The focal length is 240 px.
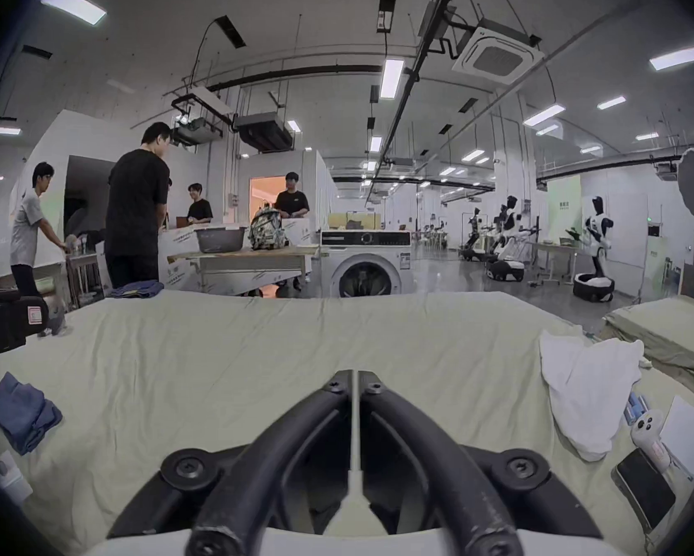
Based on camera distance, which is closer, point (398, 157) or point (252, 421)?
point (252, 421)

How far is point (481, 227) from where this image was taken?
5.852 meters

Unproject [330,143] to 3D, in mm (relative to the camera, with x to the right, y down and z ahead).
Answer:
(-609, -4630, 7252)

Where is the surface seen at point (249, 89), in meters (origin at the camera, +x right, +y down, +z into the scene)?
(-2.774, -5.185, 4.783)

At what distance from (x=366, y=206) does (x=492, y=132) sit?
188.43 inches

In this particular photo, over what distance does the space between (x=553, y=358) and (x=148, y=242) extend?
186.1cm

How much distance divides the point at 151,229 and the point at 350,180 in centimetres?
715.1

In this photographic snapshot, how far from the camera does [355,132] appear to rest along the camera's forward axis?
23.341ft

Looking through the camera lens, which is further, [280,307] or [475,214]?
[475,214]

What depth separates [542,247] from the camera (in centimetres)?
339.3

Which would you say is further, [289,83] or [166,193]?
[289,83]

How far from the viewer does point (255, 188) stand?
6.342 metres

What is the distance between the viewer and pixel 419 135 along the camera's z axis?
23.082ft

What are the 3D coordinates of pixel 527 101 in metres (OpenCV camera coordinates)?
(5.454, -5.311, 4.302)

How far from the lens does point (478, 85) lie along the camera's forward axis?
440.2 centimetres

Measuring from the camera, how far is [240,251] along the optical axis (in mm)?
1399

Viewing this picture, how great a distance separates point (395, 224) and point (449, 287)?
4331 millimetres

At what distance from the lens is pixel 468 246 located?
243.68 inches

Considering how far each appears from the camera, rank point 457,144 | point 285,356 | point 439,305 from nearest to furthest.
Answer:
point 285,356, point 439,305, point 457,144

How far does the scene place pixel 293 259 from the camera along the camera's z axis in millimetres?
1514

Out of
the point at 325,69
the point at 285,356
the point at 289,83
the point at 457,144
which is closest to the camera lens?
the point at 285,356

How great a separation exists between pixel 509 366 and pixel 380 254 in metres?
1.116

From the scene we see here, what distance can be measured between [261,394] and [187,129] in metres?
6.232
